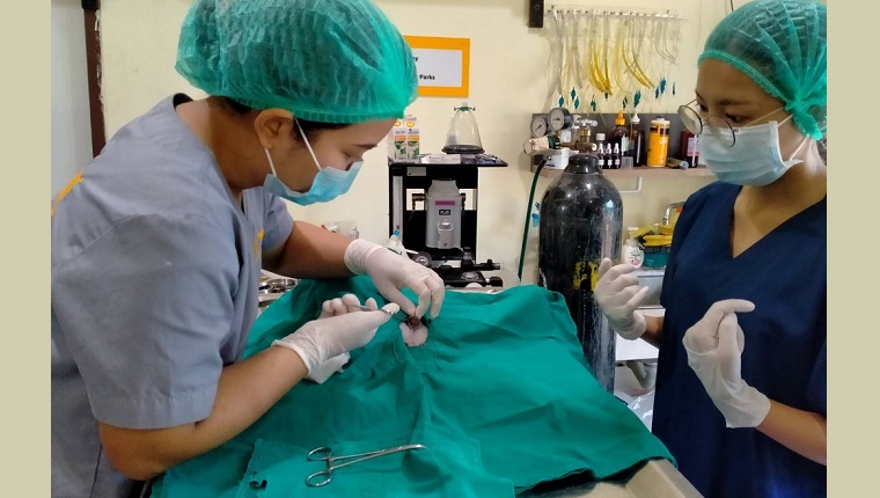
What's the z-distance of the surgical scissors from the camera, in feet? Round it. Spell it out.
four feet
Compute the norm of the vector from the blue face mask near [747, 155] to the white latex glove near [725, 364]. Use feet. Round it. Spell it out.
one foot
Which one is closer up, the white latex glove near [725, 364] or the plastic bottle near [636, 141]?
the white latex glove
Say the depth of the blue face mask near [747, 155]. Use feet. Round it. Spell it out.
four feet
